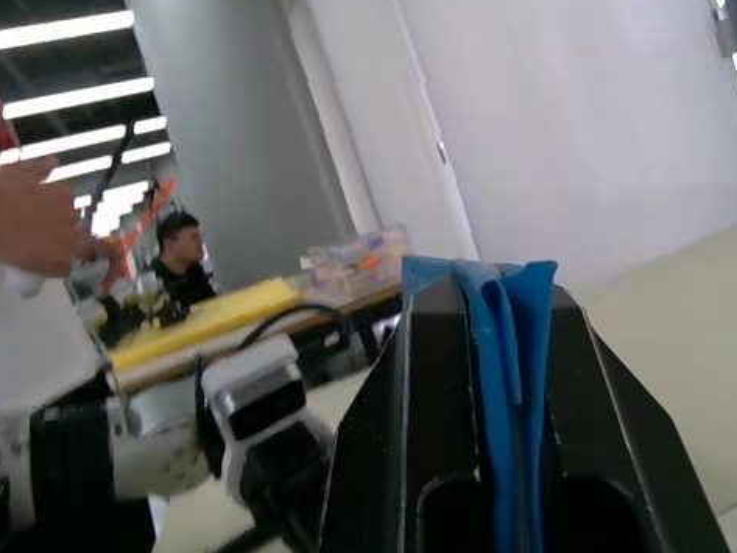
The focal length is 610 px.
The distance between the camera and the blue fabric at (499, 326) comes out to 2.8 inches.
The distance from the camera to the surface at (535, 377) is 2.6 inches.
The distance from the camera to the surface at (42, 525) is 14.1 inches.
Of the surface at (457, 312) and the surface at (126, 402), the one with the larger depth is the surface at (126, 402).
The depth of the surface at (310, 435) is 13.1 inches.
